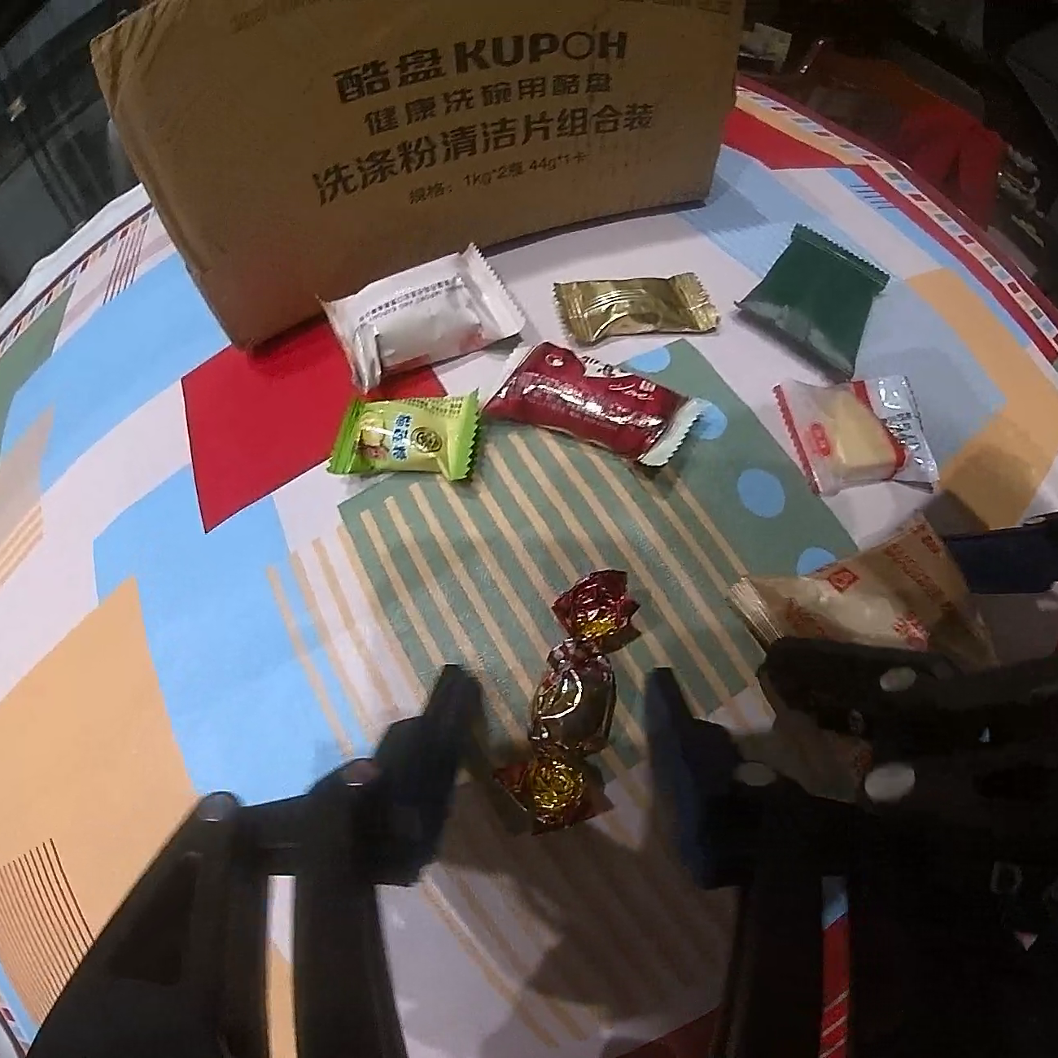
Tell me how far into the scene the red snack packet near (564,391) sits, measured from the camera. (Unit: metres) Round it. 0.14 m
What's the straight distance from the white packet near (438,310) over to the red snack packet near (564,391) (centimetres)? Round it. 5 cm
